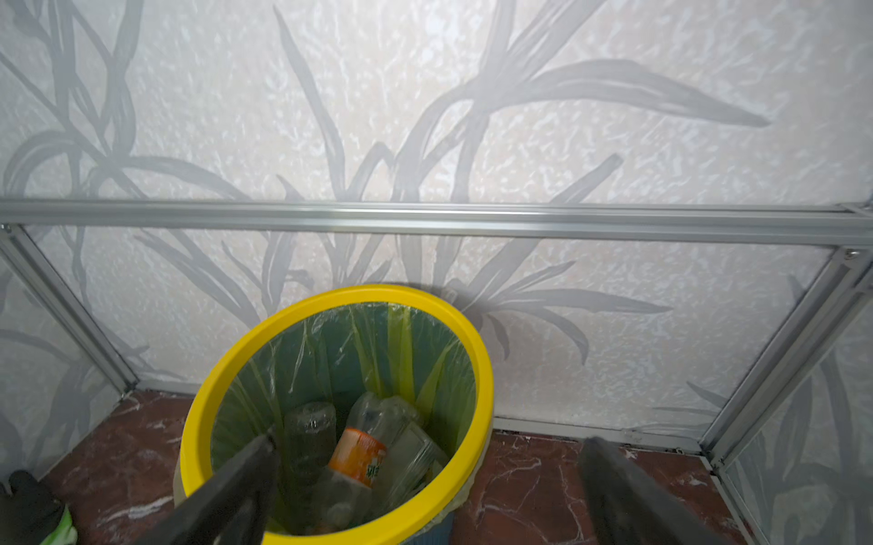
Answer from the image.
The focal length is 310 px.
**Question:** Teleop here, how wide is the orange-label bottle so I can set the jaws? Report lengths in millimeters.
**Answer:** about 53 mm

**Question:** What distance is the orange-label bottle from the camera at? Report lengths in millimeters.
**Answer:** about 348 mm

